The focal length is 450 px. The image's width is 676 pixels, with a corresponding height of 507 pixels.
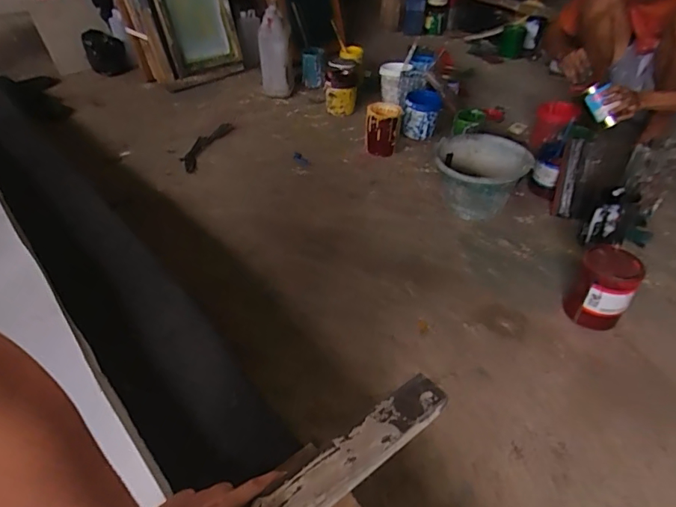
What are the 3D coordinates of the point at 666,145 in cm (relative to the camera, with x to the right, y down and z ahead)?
(76.4, -25.1, 105.5)

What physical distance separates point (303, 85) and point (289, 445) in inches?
58.38

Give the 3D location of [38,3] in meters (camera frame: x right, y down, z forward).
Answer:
(-1.100, -0.919, 1.668)

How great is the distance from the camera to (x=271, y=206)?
1.225 meters

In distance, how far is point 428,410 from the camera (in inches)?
22.56

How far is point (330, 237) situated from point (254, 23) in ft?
3.609

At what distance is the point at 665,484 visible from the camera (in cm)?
68.7

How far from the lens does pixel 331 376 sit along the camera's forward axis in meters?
0.862

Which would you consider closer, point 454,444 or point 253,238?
point 454,444

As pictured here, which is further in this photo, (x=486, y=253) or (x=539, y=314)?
(x=486, y=253)

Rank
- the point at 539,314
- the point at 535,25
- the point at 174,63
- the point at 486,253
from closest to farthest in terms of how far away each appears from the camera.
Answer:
1. the point at 539,314
2. the point at 486,253
3. the point at 174,63
4. the point at 535,25

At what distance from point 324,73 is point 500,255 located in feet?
3.104

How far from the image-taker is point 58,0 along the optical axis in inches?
66.48

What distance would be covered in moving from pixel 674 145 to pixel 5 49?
2148 mm

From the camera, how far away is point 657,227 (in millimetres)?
1148

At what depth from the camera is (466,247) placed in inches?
42.86

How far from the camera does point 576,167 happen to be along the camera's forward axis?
45.24 inches

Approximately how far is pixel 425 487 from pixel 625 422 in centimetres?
35.8

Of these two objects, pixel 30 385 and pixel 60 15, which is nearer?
pixel 30 385

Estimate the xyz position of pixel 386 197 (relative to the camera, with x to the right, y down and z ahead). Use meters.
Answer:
(0.135, -0.156, 1.275)

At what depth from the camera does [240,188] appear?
1.287 m

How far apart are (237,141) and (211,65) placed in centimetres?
47.0

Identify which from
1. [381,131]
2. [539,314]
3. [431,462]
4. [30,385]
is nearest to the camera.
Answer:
[30,385]
